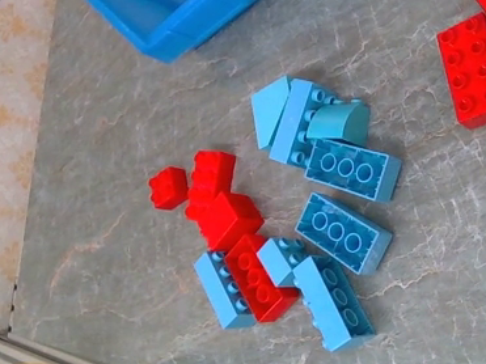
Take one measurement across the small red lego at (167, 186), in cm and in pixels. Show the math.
Actual size ≈ 3.9 cm
Edges: (166, 168), (170, 208)
Size in pixels = √((170 - 166)² + (208 - 168)²) = 40 px
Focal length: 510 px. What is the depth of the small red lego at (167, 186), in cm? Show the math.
Distance = focal length · actual size / size in pixels = 510 · 3.9 / 40 = 49.7 cm
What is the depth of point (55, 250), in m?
0.640
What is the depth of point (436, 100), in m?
0.345
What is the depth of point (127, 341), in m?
0.520
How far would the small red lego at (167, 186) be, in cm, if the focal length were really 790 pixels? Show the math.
Distance = focal length · actual size / size in pixels = 790 · 3.9 / 40 = 77.0 cm
